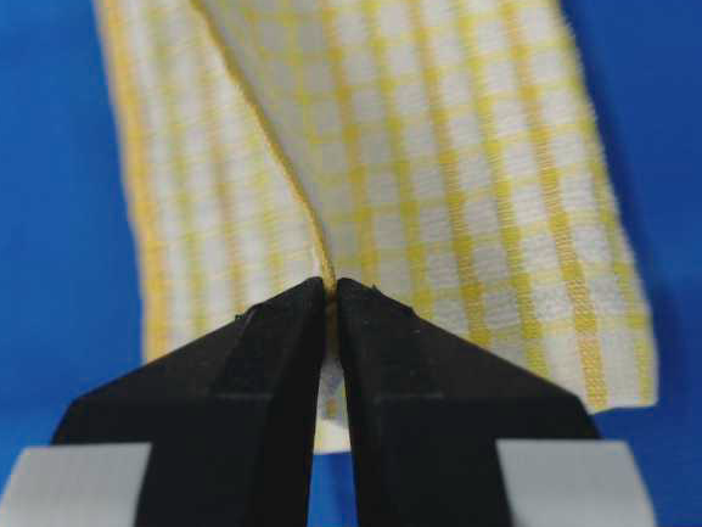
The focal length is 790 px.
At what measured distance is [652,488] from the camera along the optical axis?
0.202 meters

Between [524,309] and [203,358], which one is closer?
[203,358]

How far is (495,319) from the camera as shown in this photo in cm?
21.0

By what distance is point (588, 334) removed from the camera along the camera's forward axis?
20.3 cm

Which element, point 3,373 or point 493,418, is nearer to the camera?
point 493,418

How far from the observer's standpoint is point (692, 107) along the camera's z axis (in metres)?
0.218

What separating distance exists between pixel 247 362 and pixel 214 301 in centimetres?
13.3

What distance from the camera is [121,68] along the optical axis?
25.1cm

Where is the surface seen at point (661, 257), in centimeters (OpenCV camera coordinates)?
(8.3, -0.2, 21.2)

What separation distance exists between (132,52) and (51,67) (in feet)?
0.114

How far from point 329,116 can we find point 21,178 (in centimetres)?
10.8

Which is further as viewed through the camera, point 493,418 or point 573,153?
point 573,153

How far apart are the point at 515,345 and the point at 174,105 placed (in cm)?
12.5

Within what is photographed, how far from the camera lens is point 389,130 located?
22.7 centimetres

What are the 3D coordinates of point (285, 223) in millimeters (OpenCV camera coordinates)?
(-19, -12, 227)

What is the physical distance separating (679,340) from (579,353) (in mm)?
28

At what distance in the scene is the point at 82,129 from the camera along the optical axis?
258 millimetres

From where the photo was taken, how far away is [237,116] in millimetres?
236

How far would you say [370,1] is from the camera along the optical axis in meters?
0.234

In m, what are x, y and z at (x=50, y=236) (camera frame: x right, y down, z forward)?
(-0.097, -0.009, 0.253)
